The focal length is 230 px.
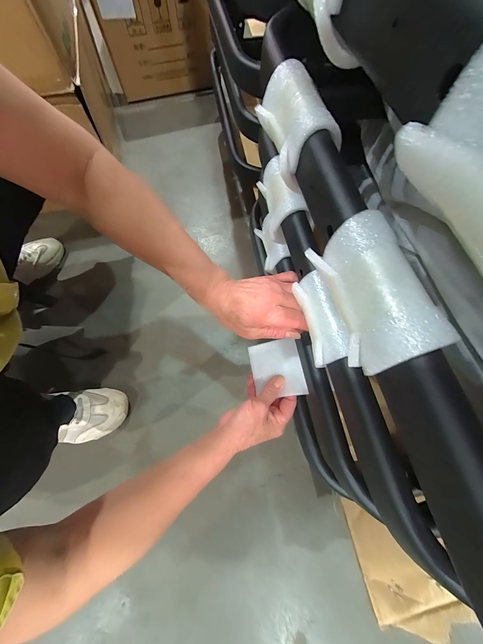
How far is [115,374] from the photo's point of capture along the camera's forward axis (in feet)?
1.62

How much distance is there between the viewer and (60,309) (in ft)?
1.77

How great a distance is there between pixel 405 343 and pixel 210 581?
0.52m

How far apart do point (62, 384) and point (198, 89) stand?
1.07m

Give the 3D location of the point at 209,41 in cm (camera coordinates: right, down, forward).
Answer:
(-10.4, -91.3, 75.2)

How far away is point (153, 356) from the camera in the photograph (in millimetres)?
509

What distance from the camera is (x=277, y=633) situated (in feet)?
1.19

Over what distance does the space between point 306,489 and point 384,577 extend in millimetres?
150

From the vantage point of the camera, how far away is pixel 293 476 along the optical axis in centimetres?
43.4

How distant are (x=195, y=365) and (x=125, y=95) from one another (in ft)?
3.34

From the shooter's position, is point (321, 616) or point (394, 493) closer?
point (394, 493)

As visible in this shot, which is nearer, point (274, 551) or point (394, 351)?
point (394, 351)

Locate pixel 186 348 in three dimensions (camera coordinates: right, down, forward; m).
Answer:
(-0.123, 0.059, 0.513)

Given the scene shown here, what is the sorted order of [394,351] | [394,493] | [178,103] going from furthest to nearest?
1. [178,103]
2. [394,493]
3. [394,351]

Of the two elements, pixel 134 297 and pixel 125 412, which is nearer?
pixel 125 412

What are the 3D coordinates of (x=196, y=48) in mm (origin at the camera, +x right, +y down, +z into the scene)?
(-147, -899, 760)

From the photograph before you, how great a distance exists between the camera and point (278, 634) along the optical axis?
0.36 metres

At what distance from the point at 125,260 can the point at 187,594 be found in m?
0.67

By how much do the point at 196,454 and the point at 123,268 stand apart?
19.46 inches

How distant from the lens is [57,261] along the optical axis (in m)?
0.57

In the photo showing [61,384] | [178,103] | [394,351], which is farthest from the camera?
[178,103]

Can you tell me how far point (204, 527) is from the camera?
40.0cm

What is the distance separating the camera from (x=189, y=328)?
0.53 metres
